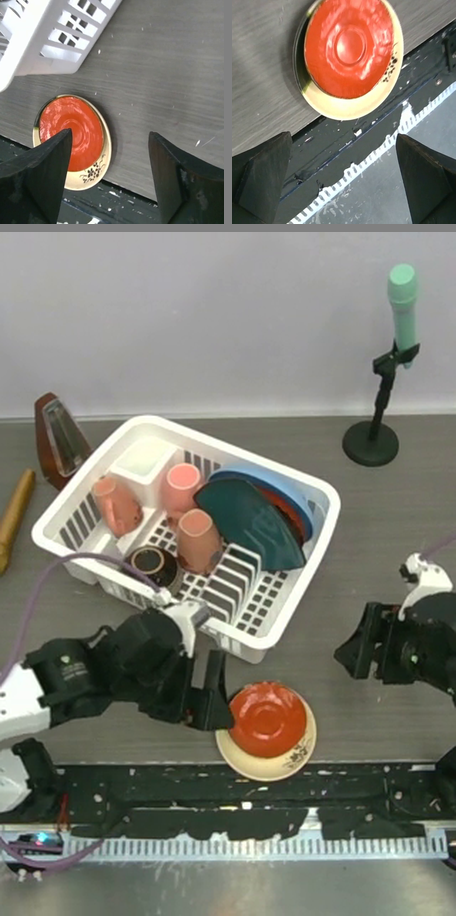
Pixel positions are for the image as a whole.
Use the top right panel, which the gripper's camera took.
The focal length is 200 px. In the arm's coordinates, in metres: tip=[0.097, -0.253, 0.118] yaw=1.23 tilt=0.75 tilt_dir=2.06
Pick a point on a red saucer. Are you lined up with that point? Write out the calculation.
Red saucer: pixel (349, 46)
Going straight down, the gripper lands at: (294, 102)
Gap right in the picture: about 0.063 m
Gap up in the picture: about 0.061 m
Picture right, in the arm's axes = (cos(yaw), sin(yaw)) = (cos(1.23), sin(1.23)) = (0.334, 0.942)
Picture up, in the arm's axes = (-sin(yaw), cos(yaw)) = (-0.942, 0.334)
Move = gap right * picture right + gap up * picture up = 0.063 * (0.334, 0.942) + 0.061 * (-0.942, 0.334) = (-0.036, 0.080) m
Target = tip + move = (0.097, -0.253) + (-0.036, 0.080) = (0.061, -0.173) m
Length of the move = sqrt((-0.036)^2 + 0.080^2) = 0.088 m
Lined up (within 0.02 m)? 0.088 >= 0.02, so no
